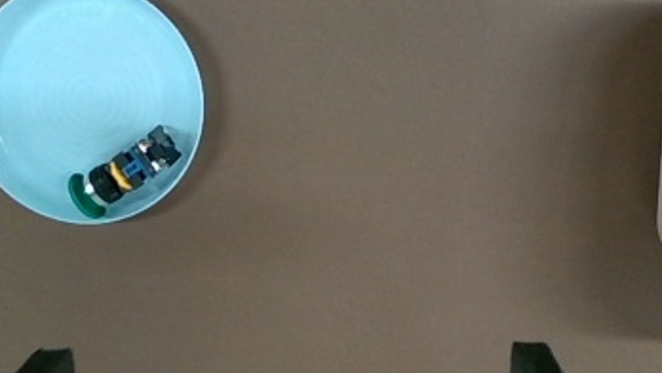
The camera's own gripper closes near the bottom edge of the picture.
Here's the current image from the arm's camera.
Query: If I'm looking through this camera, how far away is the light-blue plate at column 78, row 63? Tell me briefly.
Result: Somewhere near 559 millimeters.
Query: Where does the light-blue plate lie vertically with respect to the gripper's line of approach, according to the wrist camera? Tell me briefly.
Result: Roughly 40 millimeters up.
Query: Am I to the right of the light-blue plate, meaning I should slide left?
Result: Yes.
